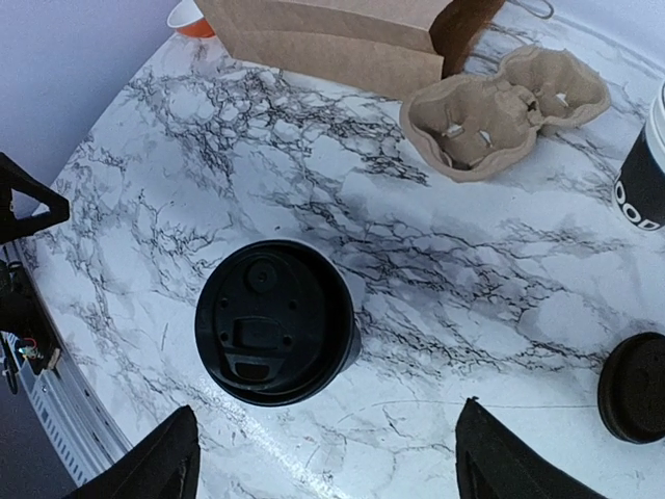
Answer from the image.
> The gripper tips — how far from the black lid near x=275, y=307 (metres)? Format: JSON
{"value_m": 0.084}
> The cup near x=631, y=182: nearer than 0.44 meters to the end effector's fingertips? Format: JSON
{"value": true}
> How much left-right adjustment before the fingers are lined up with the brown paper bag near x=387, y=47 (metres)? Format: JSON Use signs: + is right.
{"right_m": 0.060}
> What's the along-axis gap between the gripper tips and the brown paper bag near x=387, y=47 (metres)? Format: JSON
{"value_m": 0.291}
